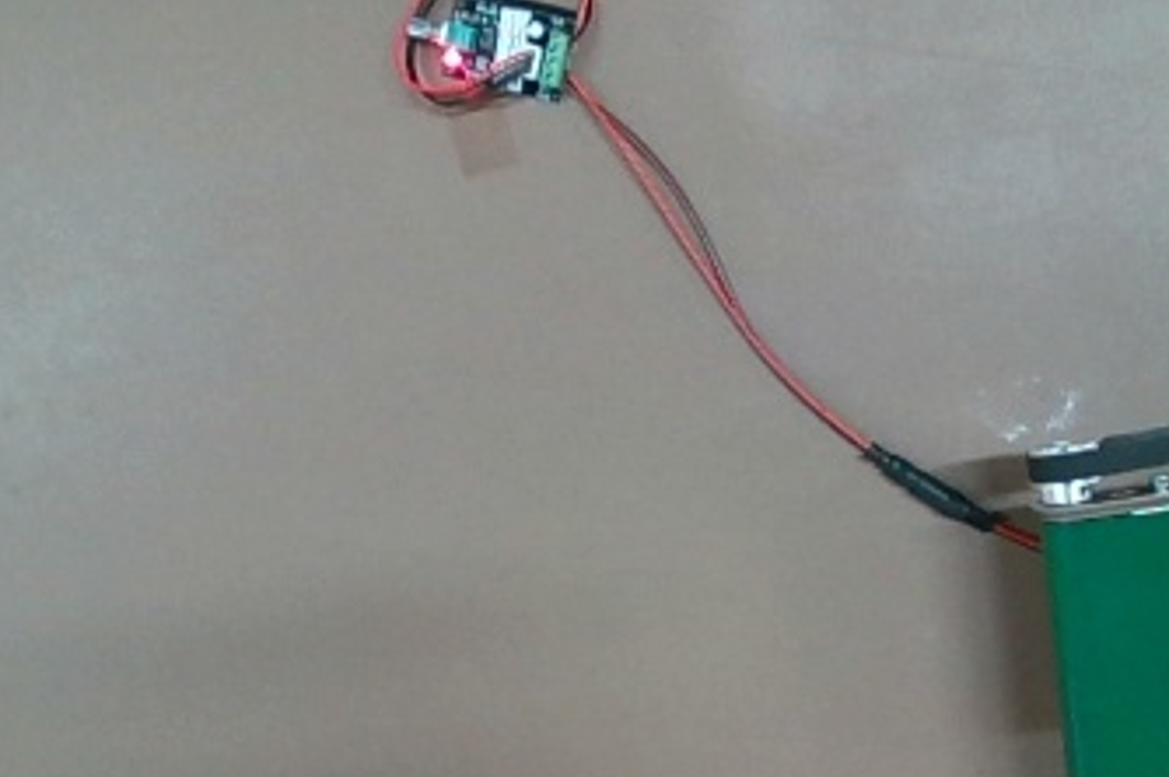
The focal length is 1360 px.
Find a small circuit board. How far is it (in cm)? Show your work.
Pixel: (505, 36)
Endpoints: (442, 29), (569, 58)
Size in the image = √((569 − 442)² + (58 − 29)²) = 130 px
True size ≈ 5.1 cm
Depth = focal length × true size ÷ size in the image = 1360 × 5.1 ÷ 130 = 53.4 cm
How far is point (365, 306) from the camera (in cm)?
56.1
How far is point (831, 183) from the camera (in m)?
0.54
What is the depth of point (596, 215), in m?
0.55
